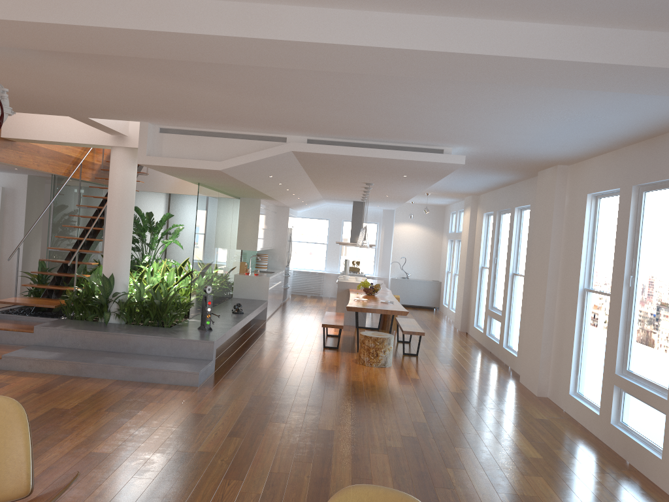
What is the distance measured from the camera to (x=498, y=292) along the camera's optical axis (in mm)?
9646

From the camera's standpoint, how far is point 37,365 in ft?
19.9

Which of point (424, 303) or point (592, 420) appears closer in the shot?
point (592, 420)

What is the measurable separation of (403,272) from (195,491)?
39.7 feet

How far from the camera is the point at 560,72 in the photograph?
10.0ft

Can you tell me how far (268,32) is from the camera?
289 cm

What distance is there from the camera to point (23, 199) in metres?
10.5

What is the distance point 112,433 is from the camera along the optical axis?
4520mm

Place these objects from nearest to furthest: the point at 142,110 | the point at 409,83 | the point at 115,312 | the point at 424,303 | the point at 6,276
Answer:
the point at 409,83
the point at 142,110
the point at 115,312
the point at 6,276
the point at 424,303

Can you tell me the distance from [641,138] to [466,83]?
7.06ft

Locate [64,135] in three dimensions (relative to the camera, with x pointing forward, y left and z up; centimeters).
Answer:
(723, 337, 144)

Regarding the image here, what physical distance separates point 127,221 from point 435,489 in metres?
5.12

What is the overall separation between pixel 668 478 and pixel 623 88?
2.86 metres

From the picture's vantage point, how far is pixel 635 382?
4.88m

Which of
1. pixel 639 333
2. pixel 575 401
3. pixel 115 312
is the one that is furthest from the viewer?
pixel 115 312

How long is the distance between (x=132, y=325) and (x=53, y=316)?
120 cm

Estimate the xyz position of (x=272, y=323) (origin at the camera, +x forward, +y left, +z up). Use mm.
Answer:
(10630, 1145, -1325)

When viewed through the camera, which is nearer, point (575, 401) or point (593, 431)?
point (593, 431)

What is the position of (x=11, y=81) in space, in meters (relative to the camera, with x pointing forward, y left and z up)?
(4.66, 2.60, 1.36)

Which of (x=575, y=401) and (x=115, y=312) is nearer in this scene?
(x=575, y=401)

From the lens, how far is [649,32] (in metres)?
2.84

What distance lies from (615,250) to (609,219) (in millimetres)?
550

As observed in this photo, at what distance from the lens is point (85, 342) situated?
21.8 feet
